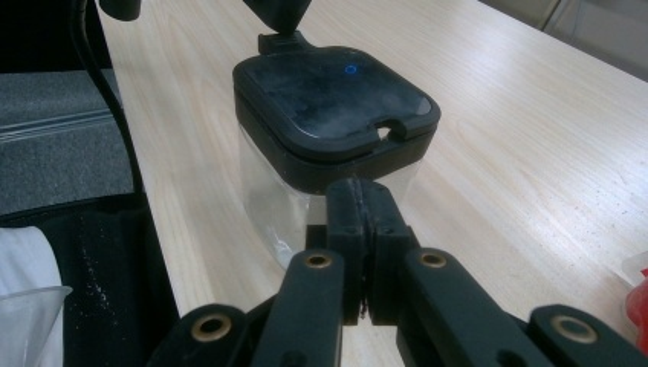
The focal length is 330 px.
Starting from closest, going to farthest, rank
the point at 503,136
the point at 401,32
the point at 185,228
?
1. the point at 185,228
2. the point at 503,136
3. the point at 401,32

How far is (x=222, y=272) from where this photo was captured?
17.1 cm

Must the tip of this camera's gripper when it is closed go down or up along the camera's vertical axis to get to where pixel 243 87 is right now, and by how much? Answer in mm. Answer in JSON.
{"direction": "up", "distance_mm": 44}

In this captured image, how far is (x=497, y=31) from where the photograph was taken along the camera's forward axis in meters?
0.491

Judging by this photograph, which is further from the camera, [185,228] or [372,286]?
[185,228]

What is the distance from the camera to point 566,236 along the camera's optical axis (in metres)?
0.223

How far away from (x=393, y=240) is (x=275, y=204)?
0.278 ft

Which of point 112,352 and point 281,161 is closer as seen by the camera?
point 281,161

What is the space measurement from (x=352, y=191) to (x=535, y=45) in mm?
521

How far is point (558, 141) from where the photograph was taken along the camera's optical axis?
1.001 ft

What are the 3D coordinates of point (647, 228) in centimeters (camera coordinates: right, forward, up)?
(23.5, 24.0, -3.3)

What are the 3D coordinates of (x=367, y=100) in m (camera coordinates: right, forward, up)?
(0.018, 0.132, 0.033)

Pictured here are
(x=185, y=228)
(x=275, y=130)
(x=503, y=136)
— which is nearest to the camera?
(x=275, y=130)

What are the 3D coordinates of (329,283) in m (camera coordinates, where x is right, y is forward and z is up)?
(0.001, 0.063, -0.019)

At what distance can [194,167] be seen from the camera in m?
0.219

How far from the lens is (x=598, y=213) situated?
243 millimetres

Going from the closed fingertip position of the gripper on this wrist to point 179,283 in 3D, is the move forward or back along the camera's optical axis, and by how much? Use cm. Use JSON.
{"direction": "forward", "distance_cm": 5.2}

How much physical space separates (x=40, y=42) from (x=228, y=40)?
3.985ft

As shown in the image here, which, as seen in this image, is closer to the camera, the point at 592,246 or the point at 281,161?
the point at 281,161

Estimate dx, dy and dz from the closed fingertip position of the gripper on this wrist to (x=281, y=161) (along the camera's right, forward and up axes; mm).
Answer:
(-24, 6, 14)

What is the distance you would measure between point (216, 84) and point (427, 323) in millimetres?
280

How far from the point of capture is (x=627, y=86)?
1.367ft

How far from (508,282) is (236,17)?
0.386 metres

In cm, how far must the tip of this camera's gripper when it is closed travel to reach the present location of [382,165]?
2.4

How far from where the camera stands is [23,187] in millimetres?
915

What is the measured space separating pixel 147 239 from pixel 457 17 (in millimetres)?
520

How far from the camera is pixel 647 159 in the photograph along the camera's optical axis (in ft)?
1.000
